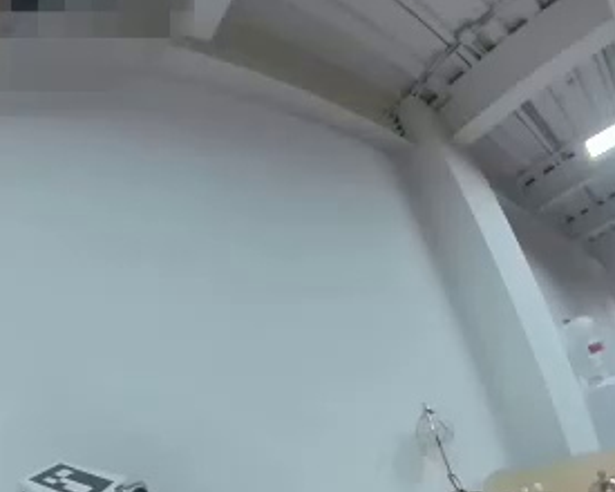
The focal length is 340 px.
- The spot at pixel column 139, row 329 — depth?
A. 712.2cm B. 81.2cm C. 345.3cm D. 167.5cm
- B.
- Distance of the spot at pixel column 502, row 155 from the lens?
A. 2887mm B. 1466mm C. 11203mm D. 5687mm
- A.
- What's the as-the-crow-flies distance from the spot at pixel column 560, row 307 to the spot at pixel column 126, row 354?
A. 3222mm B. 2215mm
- A.
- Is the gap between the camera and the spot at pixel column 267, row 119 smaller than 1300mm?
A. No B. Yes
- A.
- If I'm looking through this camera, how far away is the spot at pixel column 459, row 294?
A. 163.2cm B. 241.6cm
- A.
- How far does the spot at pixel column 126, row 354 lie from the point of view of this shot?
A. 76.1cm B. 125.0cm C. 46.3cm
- A.
